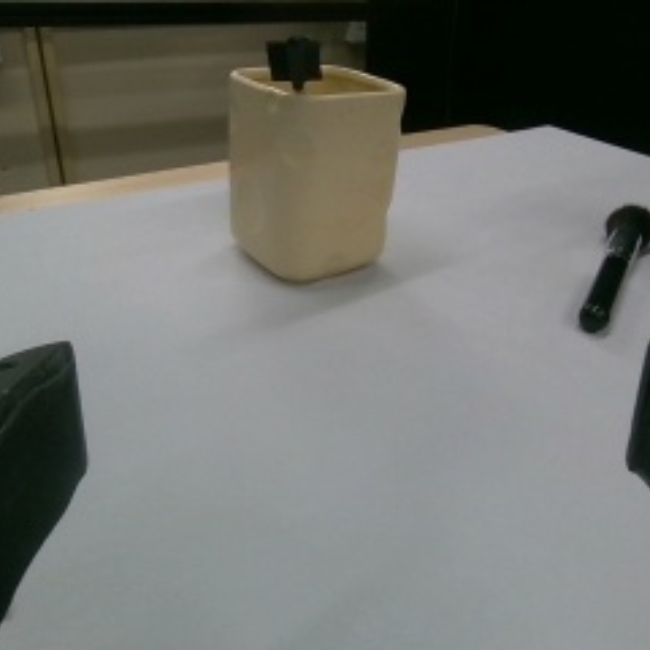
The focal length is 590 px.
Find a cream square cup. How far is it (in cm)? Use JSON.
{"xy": [315, 139], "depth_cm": 29.9}
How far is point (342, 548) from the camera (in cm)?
20.1
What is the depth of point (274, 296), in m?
0.34
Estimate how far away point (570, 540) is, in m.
0.21
